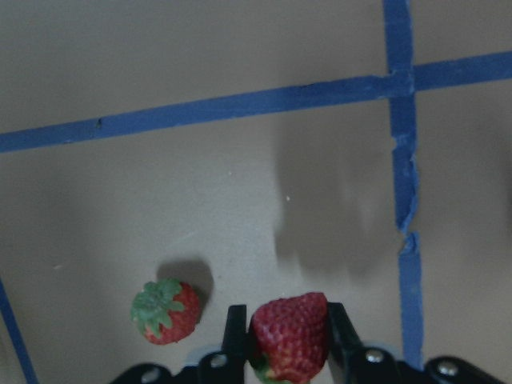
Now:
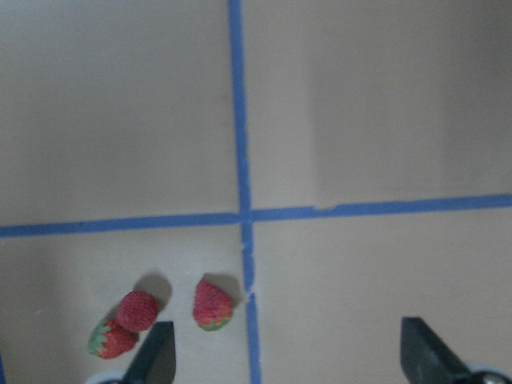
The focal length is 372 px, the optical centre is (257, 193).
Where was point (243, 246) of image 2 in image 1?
[395, 142]
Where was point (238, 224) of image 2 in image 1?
[386, 98]
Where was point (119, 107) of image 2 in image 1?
out of view
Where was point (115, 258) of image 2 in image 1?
[162, 179]
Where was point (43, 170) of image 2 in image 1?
[34, 30]
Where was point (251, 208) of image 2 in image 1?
[415, 61]
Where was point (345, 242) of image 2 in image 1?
out of view
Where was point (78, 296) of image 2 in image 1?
[110, 244]
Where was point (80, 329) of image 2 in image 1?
[119, 294]
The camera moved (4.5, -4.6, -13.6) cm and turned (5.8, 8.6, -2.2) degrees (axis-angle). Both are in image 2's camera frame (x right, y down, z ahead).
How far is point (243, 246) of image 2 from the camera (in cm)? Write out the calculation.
Match in image 1: (395, 142)
Lens distortion: small
Without the rotation = (395, 142) rotated by (-5.8, -8.6, 2.2) degrees = (335, 185)
Parallax in x = 335 - 243 = 92 px
Pixels from centre = 335 - 257 = 78 px
Depth = (focal length * move right - pixels from centre * move ahead) / parallax = (372 * 4.5 - 78 * (-13.6)) / 92 = (1674 - (-1060.8)) / 92 = 2734.8 / 92 = 29.7 cm
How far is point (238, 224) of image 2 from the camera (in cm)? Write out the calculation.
Match in image 1: (386, 98)
Lens distortion: small
Without the rotation = (386, 98) rotated by (-5.8, -8.6, 2.2) degrees = (327, 144)
Parallax in x = 327 - 238 = 89 px
Pixels from centre = 327 - 257 = 70 px
Depth = (focal length * move right - pixels from centre * move ahead) / parallax = (372 * 4.5 - 70 * (-13.6)) / 89 = (1674 - (-952)) / 89 = 2626 / 89 = 29.5 cm
